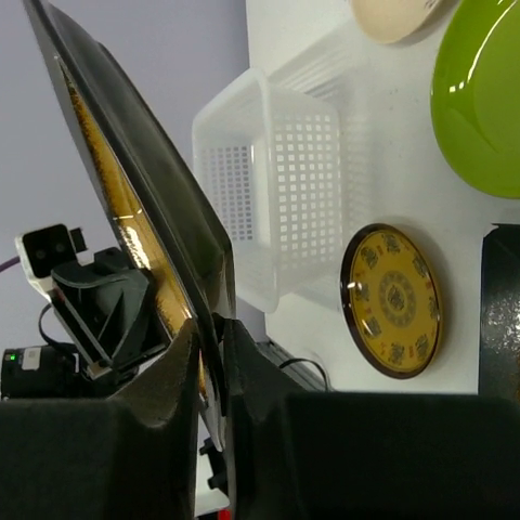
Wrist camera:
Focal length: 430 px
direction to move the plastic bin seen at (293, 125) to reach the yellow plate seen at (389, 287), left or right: right
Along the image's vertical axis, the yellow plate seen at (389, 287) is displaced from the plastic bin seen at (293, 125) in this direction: down.
